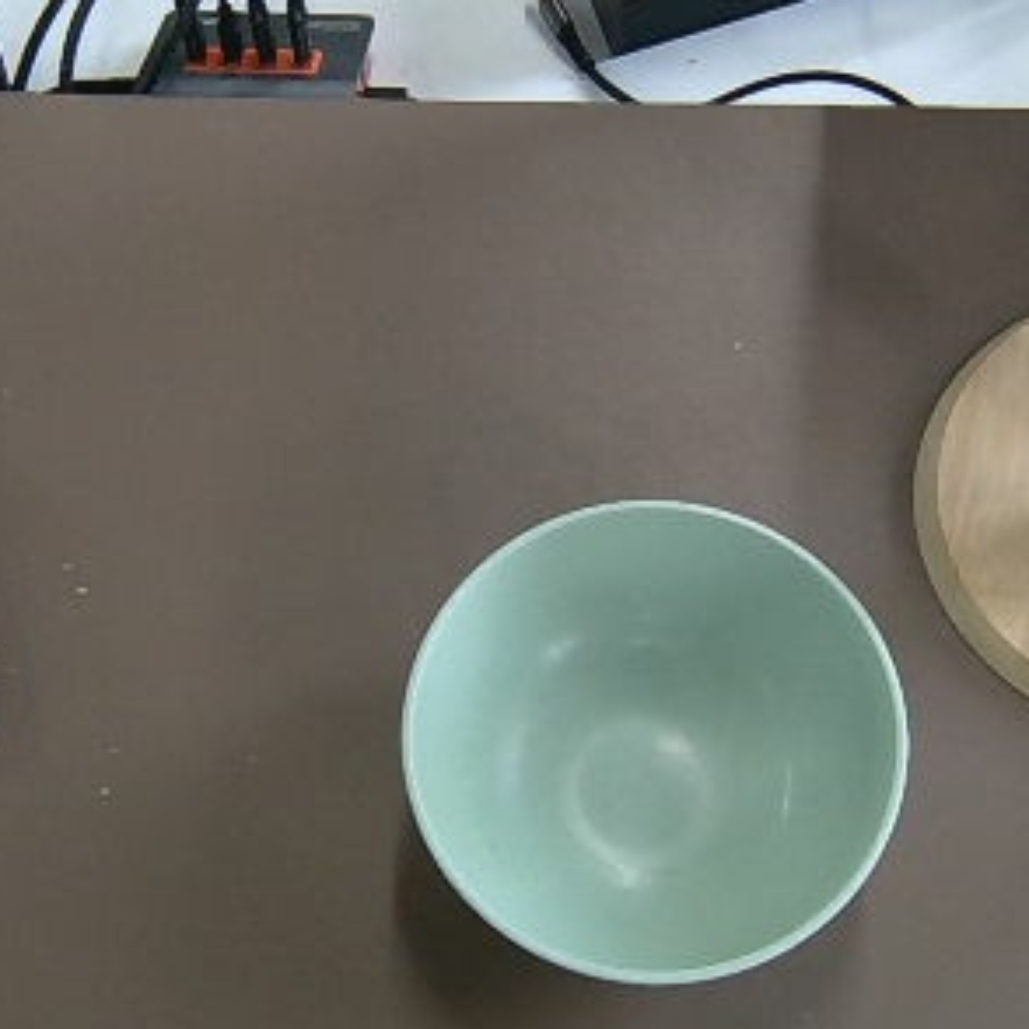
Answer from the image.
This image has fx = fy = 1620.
estimated depth of the green bowl at (659, 736): 0.476 m
the green bowl at (659, 736) width, estimated: 0.133 m
